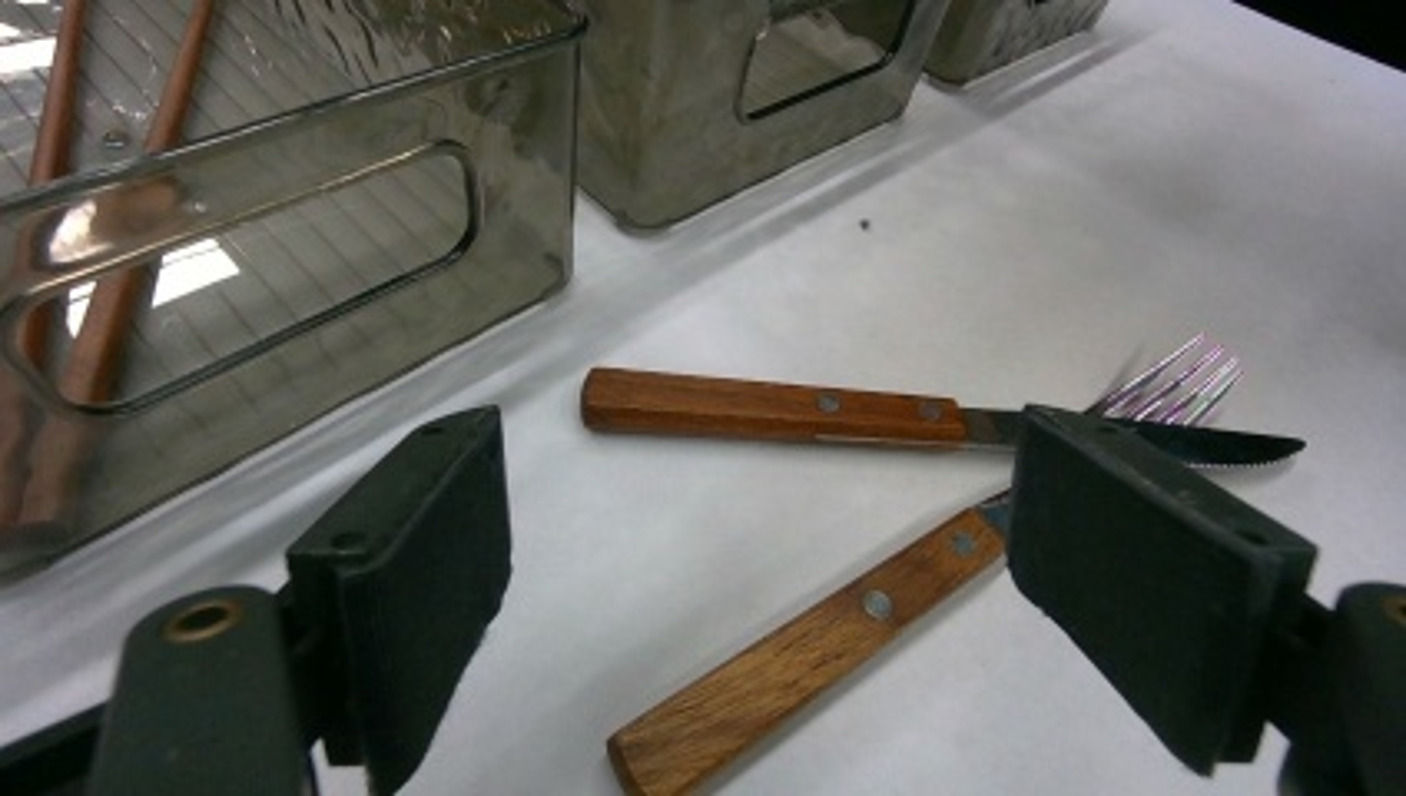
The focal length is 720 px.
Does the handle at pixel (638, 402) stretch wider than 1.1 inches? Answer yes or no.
No
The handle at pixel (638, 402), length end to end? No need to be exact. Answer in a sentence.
It comes to about 4 inches.
